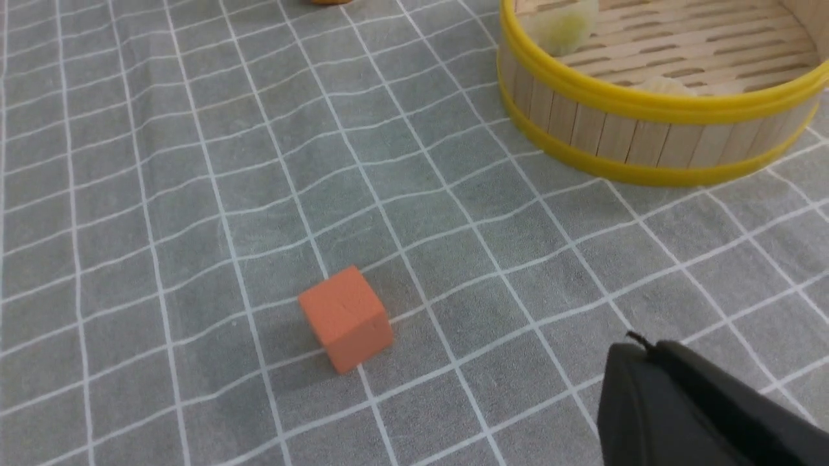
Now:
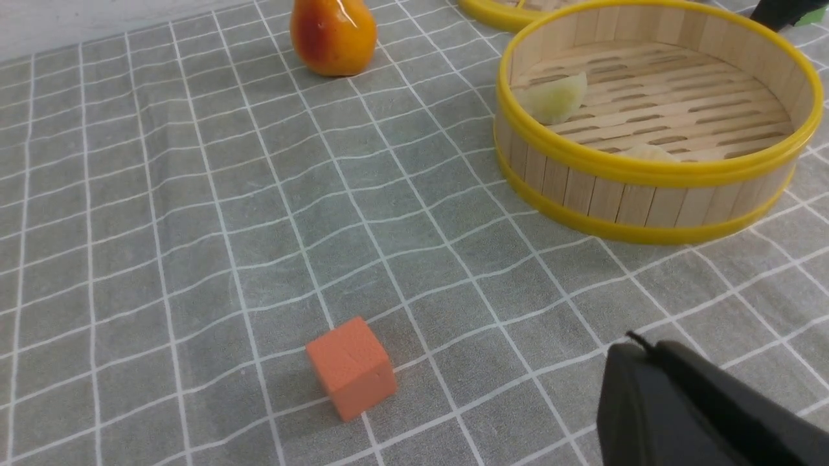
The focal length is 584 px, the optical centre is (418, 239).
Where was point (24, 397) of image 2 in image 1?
[10, 349]
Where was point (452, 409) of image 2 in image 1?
[450, 361]
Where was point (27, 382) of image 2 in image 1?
[13, 334]
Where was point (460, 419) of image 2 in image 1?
[458, 371]
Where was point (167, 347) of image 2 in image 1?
[155, 297]
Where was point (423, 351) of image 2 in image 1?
[420, 301]
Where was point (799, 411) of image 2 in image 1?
[812, 363]
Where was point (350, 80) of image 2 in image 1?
[342, 8]
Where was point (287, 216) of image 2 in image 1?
[278, 158]
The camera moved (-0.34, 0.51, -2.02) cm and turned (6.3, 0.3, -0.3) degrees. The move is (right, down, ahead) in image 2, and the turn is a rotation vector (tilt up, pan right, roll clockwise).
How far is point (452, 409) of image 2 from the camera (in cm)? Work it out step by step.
Same point in image 1: (450, 361)
Lens distortion: small
Without the rotation = (450, 361) rotated by (-6.3, -0.3, 0.3) degrees = (447, 430)
Disparity in y = 430 - 409 = 21 px
Pixels from centre = 430 - 239 = 191 px
Depth = (focal length · move down - pixels from centre · move ahead) / disparity = (584 · 0.51 - 191 · (-2.02)) / 21 = (297.84 - (-385.82)) / 21 = 683.66 / 21 = 32.6 cm
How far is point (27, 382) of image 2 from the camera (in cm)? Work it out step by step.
Same point in image 1: (13, 334)
Lens distortion: small
Without the rotation = (13, 334) rotated by (-6.3, -0.3, 0.3) degrees = (-2, 400)
Disparity in x = -2 - 27 = -29 px
Pixels from centre = -2 - 418 = -420 px
Depth = (focal length · move right - pixels from centre · move ahead) / disparity = (584 · (-0.34) - (-420) · (-2.02)) / (-29) = (-198.56 - 848.4) / (-29) = -1046.96 / (-29) = 36.1 cm
